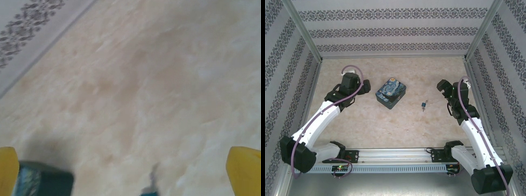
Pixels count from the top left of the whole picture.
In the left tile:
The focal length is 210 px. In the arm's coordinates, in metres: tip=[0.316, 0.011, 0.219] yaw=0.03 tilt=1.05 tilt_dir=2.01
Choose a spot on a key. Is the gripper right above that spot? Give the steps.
Key: at (149, 192)
Going straight down, the gripper lands at: (222, 173)
Error right in the image ≈ -0.097 m
Error up in the image ≈ -0.022 m
Image right, in the arm's axes = (cos(yaw), sin(yaw)) = (cos(0.03), sin(0.03)) = (1.000, 0.030)
Image up, in the arm's axes = (-sin(yaw), cos(yaw)) = (-0.030, 1.000)
Move = error right × image right + error up × image up = -0.097 × (1.000, 0.030) + (-0.022) × (-0.030, 1.000) = (-0.096, -0.025) m
Target = tip + move = (0.316, 0.011) + (-0.096, -0.025) = (0.220, -0.014) m
Distance to move = √((-0.096)² + (-0.025)²) = 0.099 m
Lined up (within 0.02 m)? 0.099 ≥ 0.02, so no
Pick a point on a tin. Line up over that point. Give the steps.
Tin: at (40, 188)
Going straight down, the gripper lands at: (222, 173)
Error right in the image ≈ -0.241 m
Error up in the image ≈ -0.018 m
Image right, in the arm's axes = (cos(yaw), sin(yaw)) = (cos(0.03), sin(0.03)) = (1.000, 0.030)
Image up, in the arm's axes = (-sin(yaw), cos(yaw)) = (-0.030, 1.000)
Move = error right × image right + error up × image up = -0.241 × (1.000, 0.030) + (-0.018) × (-0.030, 1.000) = (-0.240, -0.025) m
Target = tip + move = (0.316, 0.011) + (-0.240, -0.025) = (0.076, -0.014) m
Distance to move = √((-0.240)² + (-0.025)²) = 0.241 m
Already lined up (within 0.02 m)? 0.241 ≥ 0.02, so no
